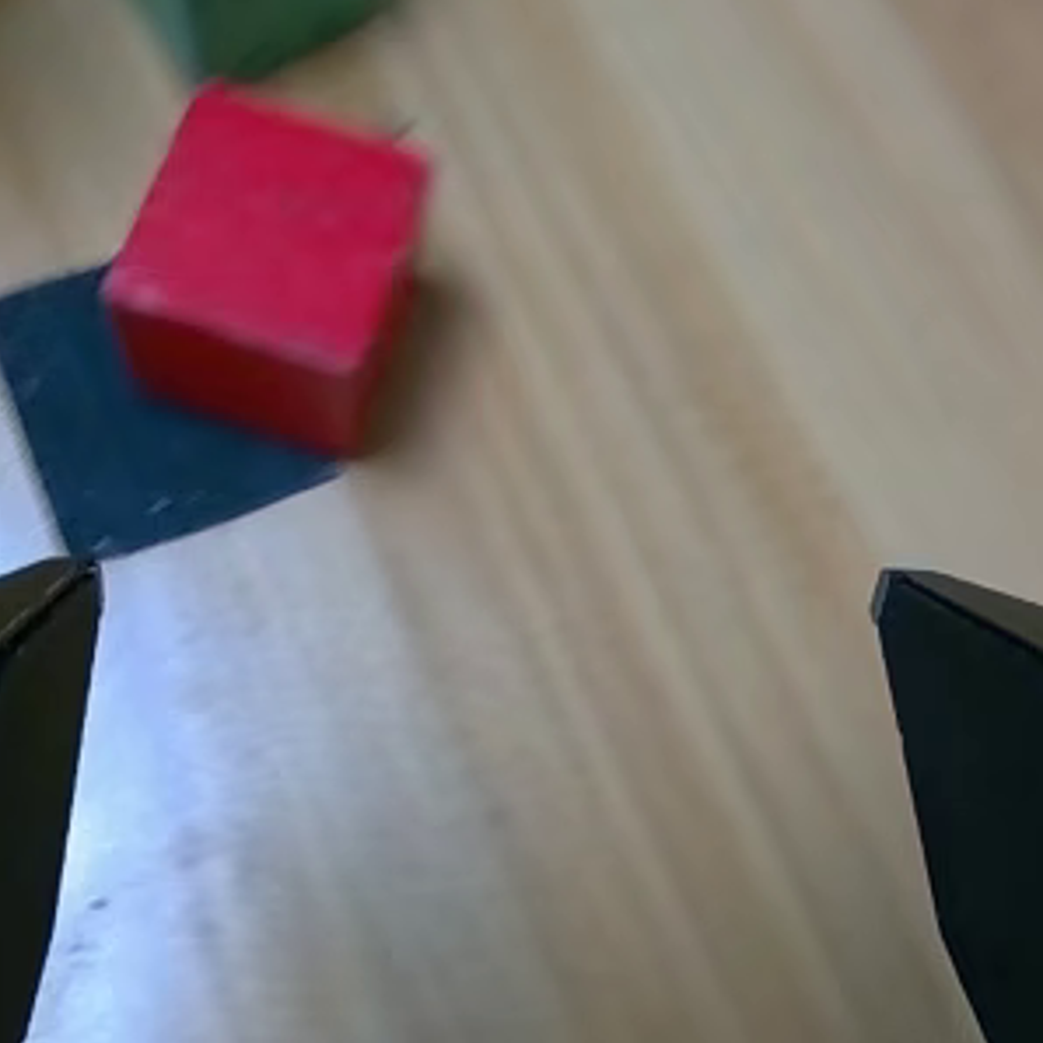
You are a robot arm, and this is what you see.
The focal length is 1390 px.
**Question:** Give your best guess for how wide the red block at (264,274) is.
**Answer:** Approximately 4.1 centimeters

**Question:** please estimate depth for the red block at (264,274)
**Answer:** Approximately 20.6 centimeters

